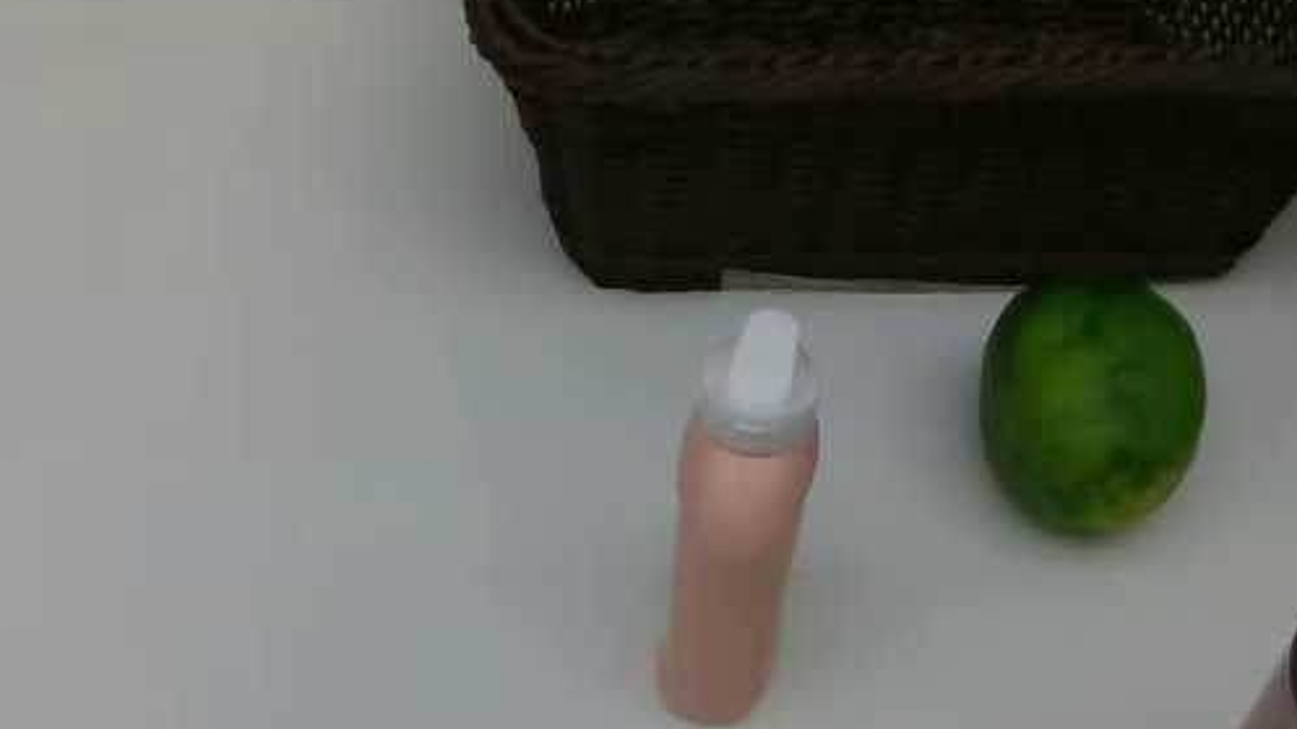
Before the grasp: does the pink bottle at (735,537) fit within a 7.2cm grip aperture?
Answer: Yes.
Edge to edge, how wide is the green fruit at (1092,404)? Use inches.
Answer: It's about 2.4in across.
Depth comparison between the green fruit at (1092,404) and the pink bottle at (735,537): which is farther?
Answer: I'd go with the green fruit.
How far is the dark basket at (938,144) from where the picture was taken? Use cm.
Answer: Around 48.0cm.
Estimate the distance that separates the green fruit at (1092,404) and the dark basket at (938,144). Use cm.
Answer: 9.9cm
